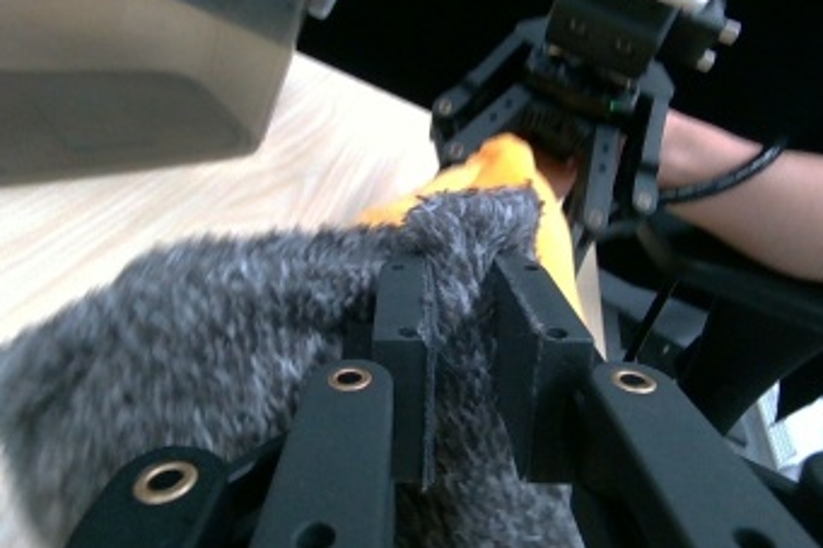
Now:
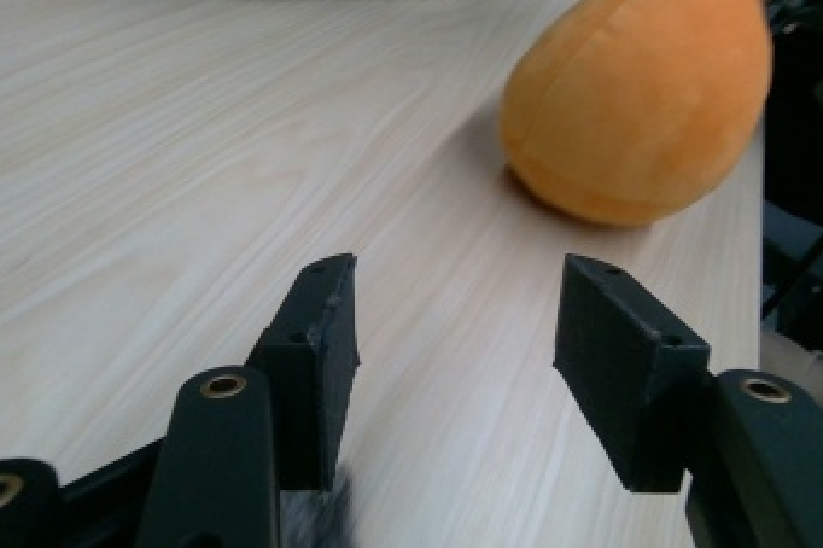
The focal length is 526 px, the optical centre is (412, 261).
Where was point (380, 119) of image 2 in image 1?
hidden
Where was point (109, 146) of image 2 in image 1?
out of view
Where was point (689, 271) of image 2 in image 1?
hidden
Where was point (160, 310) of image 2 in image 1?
out of view
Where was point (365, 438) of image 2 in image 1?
out of view
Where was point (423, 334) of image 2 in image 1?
out of view
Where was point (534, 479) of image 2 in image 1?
out of view
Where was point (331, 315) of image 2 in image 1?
on the gripper
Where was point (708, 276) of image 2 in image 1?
hidden
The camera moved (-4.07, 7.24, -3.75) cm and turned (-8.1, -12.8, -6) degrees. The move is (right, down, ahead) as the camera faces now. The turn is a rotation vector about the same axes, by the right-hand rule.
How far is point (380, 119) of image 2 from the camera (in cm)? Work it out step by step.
Match in image 1: hidden, so can't triangulate
Depth ~ 29.1 cm
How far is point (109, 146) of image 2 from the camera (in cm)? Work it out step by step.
Match in image 1: out of view, so can't triangulate
Depth ~ 22.8 cm
